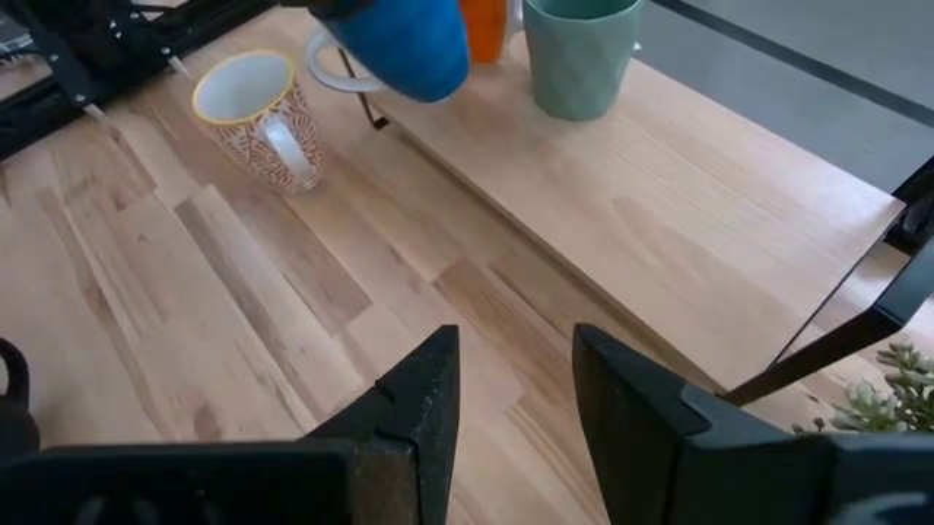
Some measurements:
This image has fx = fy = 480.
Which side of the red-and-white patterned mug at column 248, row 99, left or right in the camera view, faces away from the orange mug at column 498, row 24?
left
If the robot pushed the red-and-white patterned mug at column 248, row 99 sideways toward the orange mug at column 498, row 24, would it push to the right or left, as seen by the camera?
right
